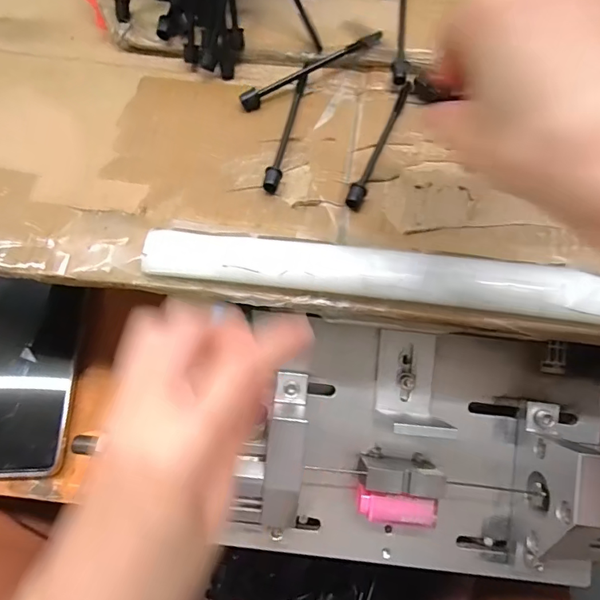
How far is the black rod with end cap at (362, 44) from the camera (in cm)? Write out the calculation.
Edges: (241, 105), (382, 34)
True span ≈ 10.2 cm
Span in the image = sqrt((382 - 241)^2 + (105 - 34)^2) = 158 px
Focal length ≈ 450 px
Distance from the camera = focal length * true span / span in the image = 450 * 10.2 / 158 = 29.1 cm
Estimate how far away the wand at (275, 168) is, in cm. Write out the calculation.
Edges: (301, 75), (270, 194)
True span ≈ 7.5 cm
Span in the image = sqrt((301 - 270)^2 + (194 - 75)^2) = 123 px
Distance from the camera = focal length * true span / span in the image = 450 * 7.5 / 123 = 27.4 cm
